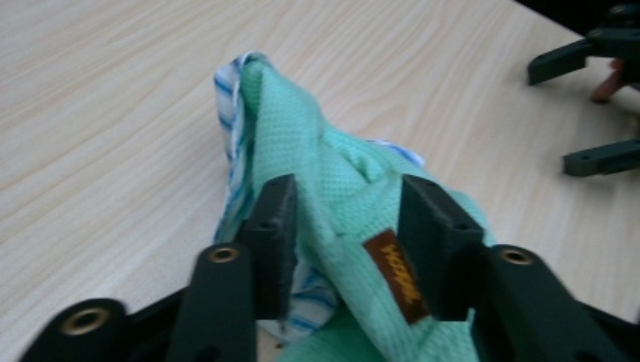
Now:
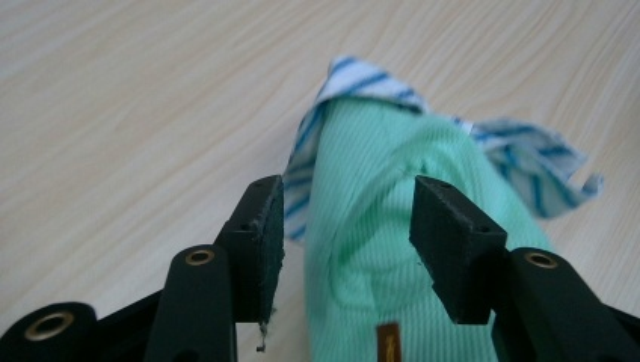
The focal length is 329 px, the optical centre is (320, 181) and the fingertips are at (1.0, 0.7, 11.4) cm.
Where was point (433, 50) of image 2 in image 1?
[320, 52]
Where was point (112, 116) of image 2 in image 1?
out of view
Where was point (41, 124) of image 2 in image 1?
out of view
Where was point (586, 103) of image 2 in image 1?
[453, 101]
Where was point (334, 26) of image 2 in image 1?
[220, 27]
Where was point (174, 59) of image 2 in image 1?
[31, 54]
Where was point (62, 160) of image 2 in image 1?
out of view
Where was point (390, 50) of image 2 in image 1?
[276, 51]
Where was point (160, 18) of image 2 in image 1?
[15, 8]
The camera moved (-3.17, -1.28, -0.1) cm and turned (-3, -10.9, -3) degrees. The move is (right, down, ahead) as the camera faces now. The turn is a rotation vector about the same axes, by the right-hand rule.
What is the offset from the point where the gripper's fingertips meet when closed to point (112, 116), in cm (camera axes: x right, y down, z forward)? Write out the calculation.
In image 1: out of view, so can't triangulate
Depth by eye ≈ 21.0 cm
Right of the camera = (x - centre x) · depth / focal length = (112 - 320) · 21.0 / 329 = -13.3 cm
Down from the camera = (y - centre y) · depth / focal length = (116 - 181) · 21.0 / 329 = -4.1 cm
Offset = (right, down, depth) - fingertips = (-13.3, -4.1, 21.0) - (1.0, 0.7, 11.4) = (-14.3, -4.8, 9.6) cm
Between the fingers? no
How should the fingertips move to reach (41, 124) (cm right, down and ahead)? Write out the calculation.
In image 1: out of view, so can't triangulate
Depth by eye ≈ 20.8 cm
Right of the camera ≈ -17.8 cm
Down from the camera ≈ -3.6 cm
Offset = (right, down, depth) - fingertips = (-17.8, -3.6, 20.8) - (1.0, 0.7, 11.4) = (-18.8, -4.3, 9.4) cm
Between the fingers? no
